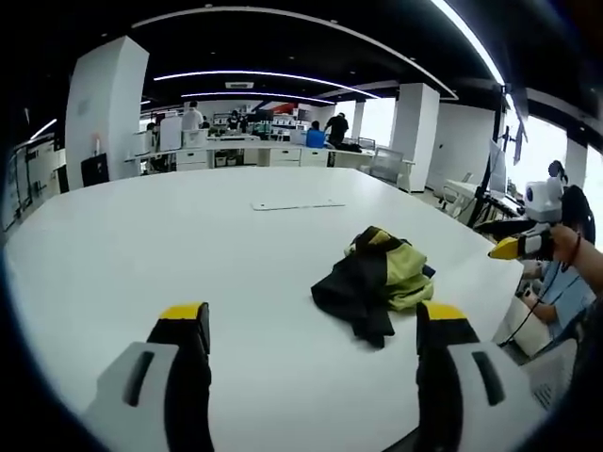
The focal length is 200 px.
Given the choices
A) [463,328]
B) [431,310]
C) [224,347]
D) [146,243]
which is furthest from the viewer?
[146,243]

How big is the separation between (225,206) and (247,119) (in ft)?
19.129

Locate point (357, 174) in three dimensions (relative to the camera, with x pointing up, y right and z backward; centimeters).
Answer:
(29.4, 29.3, -118.9)

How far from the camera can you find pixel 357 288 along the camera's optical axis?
0.261 metres

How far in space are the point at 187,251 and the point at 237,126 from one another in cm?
580.6

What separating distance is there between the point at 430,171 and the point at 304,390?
565.4cm

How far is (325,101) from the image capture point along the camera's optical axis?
5.998 meters

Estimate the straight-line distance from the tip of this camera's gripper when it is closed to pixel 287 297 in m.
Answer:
0.166

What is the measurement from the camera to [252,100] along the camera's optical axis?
5.535 m

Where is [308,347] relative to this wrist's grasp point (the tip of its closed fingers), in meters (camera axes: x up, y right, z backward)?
(-0.098, 0.001, -0.079)

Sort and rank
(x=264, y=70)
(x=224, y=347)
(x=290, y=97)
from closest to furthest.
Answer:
(x=224, y=347)
(x=264, y=70)
(x=290, y=97)

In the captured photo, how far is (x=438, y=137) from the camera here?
4.099 meters

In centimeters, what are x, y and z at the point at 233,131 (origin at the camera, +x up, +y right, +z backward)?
(251.8, -213.9, -483.4)

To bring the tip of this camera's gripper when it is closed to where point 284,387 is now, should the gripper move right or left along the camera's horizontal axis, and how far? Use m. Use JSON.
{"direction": "left", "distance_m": 0.024}

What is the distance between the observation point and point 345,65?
358.9cm

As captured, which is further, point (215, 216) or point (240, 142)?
point (240, 142)

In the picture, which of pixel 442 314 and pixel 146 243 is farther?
pixel 146 243

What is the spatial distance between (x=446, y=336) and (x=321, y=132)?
9.495 feet

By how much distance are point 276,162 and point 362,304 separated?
7.782 ft

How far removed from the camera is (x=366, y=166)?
3.239 metres

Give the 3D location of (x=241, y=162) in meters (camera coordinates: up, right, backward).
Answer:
(1.462, -1.681, -4.537)

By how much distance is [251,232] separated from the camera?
0.433 m

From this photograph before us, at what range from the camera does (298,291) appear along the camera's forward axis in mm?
290

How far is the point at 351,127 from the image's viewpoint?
19.373 feet

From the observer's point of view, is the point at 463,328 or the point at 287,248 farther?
the point at 287,248

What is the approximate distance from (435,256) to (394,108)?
219.08 inches

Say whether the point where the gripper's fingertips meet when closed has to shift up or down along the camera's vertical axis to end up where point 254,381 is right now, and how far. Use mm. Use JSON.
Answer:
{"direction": "down", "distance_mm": 116}
